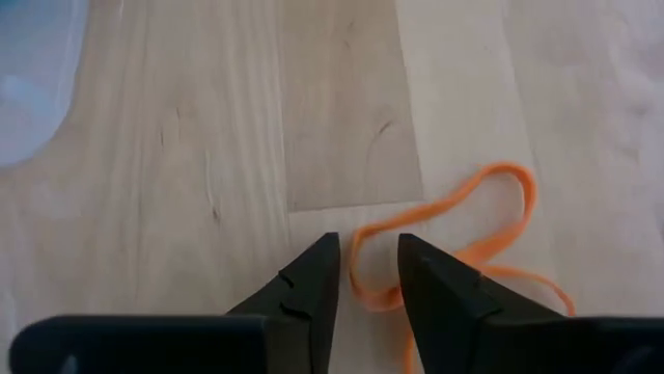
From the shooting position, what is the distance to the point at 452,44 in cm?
12.9

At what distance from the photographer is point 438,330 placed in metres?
0.075

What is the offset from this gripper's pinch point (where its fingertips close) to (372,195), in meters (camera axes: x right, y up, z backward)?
(0.003, 0.017, -0.003)

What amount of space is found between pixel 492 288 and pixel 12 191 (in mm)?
131

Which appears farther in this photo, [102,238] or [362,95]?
[362,95]

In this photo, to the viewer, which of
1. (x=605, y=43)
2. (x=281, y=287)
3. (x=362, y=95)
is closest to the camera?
(x=281, y=287)

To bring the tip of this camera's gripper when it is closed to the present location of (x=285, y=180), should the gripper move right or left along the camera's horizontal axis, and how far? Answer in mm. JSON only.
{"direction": "left", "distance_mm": 26}

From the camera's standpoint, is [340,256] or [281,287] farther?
[340,256]

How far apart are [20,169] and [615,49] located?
0.221 meters

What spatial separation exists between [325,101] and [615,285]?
12.2cm

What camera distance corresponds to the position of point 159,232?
0.332 feet

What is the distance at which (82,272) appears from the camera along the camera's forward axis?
0.316 feet

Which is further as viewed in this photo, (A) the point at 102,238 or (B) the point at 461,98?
(B) the point at 461,98

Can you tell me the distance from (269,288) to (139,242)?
2.16 inches

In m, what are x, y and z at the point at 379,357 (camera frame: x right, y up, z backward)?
(0.014, -0.052, -0.103)

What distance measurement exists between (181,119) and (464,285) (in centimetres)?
9.6

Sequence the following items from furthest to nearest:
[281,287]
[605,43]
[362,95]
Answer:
1. [605,43]
2. [362,95]
3. [281,287]

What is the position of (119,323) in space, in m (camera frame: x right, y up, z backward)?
(-0.023, -0.014, -0.035)

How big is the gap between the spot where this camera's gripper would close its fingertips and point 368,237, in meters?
0.003

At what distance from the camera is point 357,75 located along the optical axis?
12.0 cm

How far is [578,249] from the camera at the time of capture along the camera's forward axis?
0.392ft

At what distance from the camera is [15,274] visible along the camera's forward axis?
0.094 meters

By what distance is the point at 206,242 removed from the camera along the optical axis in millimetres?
102

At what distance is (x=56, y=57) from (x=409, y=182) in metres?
0.121

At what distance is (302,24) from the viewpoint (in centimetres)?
12.1

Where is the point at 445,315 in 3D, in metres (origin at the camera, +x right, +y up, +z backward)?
(0.024, -0.026, -0.071)

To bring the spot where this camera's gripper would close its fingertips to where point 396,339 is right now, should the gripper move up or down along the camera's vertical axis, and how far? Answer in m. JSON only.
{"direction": "down", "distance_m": 0.028}
